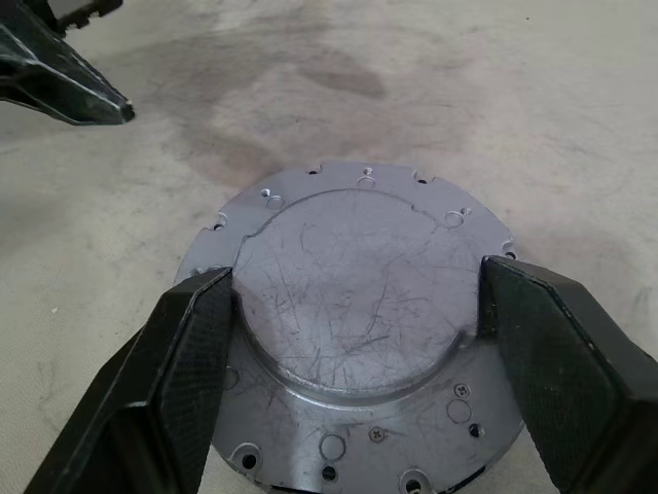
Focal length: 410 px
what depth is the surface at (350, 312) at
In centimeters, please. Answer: 9.4 centimeters
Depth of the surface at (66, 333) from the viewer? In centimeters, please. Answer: 12.3 centimeters
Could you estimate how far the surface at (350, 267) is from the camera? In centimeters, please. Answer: 10.1 centimeters
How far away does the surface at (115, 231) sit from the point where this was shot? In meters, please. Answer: 0.148 meters
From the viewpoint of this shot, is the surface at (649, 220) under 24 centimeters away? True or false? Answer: True
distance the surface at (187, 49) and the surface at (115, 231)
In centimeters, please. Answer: 12.0 centimeters
